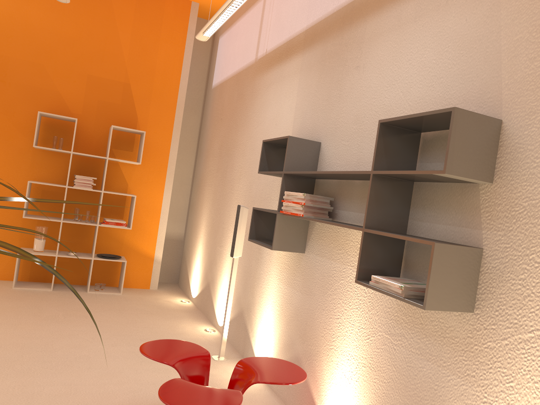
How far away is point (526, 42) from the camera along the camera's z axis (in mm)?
1836

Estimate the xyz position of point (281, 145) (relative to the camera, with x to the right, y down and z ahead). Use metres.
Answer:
(0.09, -0.45, 3.68)

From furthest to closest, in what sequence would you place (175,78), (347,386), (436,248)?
1. (175,78)
2. (347,386)
3. (436,248)

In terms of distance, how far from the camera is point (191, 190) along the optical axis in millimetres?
6827

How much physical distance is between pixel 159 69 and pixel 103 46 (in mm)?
716

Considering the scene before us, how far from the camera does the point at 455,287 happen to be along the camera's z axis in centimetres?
185

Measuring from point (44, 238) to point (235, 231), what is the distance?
2739mm

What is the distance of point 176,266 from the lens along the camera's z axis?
6812 millimetres

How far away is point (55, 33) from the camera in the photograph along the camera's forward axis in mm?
5578

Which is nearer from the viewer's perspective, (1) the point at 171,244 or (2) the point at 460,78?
(2) the point at 460,78

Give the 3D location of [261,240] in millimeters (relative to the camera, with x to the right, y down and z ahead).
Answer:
(-64, 298, 3641)

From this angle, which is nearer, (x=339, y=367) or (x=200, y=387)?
(x=200, y=387)

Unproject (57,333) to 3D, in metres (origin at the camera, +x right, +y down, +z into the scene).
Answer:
(-1.82, 1.12, 4.01)

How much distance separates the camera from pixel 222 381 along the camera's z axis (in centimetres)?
350

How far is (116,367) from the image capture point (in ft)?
11.3

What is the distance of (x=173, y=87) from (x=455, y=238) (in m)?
4.90

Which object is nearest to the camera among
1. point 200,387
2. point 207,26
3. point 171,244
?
point 200,387

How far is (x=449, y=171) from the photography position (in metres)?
1.80

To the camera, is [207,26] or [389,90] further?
[207,26]

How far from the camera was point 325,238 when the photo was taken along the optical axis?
3.05 metres

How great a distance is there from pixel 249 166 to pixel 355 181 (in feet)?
6.29

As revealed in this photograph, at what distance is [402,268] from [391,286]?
35cm

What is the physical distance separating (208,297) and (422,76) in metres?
3.63
